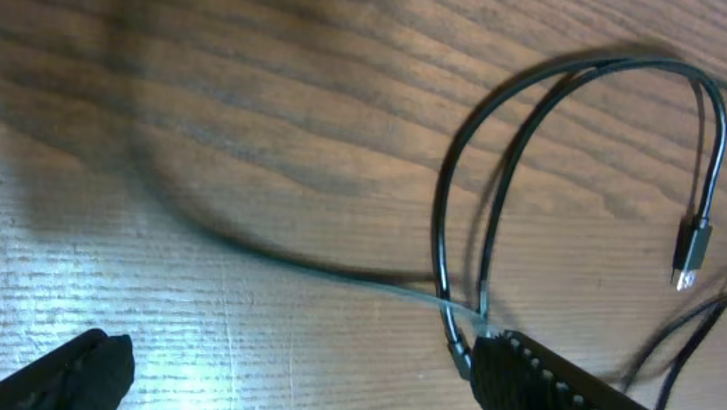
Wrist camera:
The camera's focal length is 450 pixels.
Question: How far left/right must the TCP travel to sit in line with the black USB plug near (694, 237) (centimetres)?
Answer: Right: 22.4 centimetres.

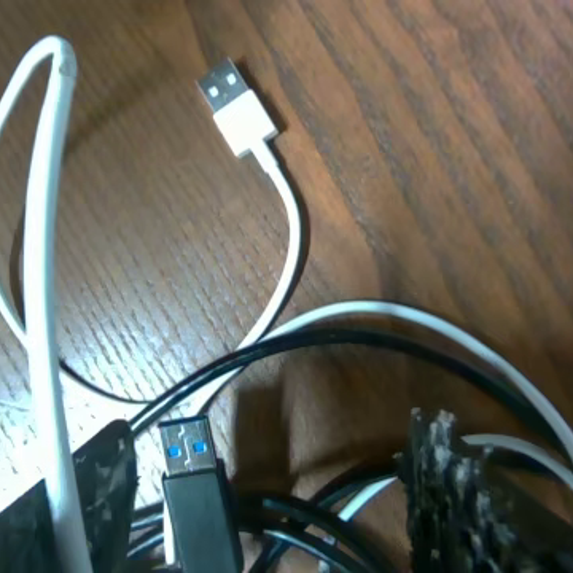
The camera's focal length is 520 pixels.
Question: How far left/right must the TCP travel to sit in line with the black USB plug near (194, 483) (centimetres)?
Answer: Left: 1.5 centimetres.

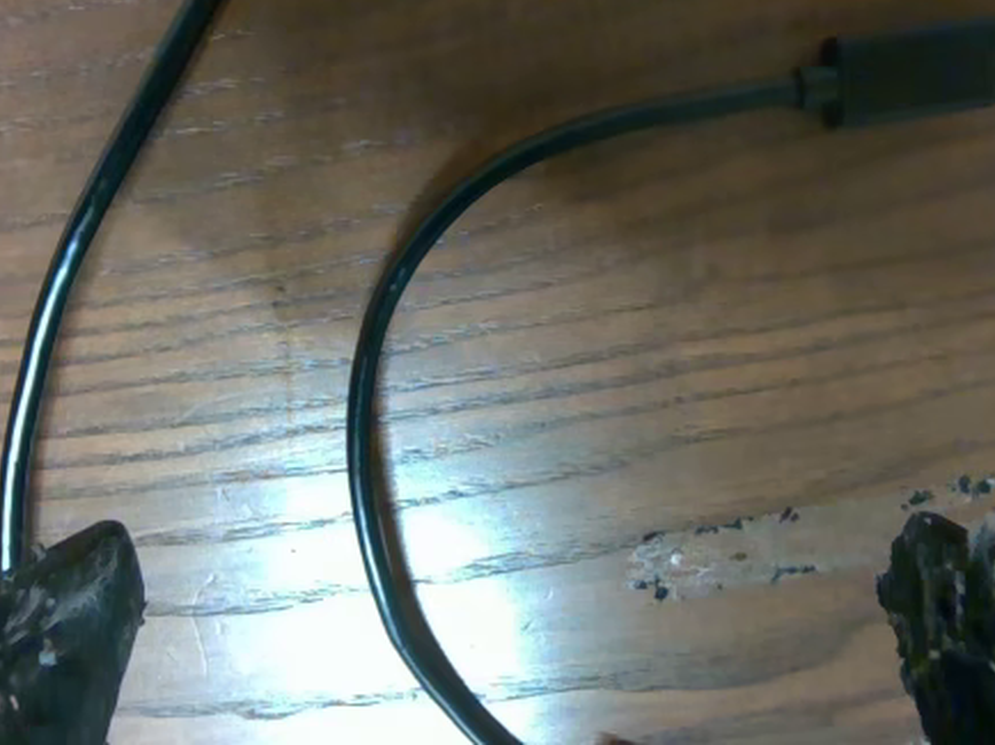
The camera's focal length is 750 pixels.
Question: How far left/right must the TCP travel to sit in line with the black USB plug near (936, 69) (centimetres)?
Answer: Right: 7.3 centimetres.

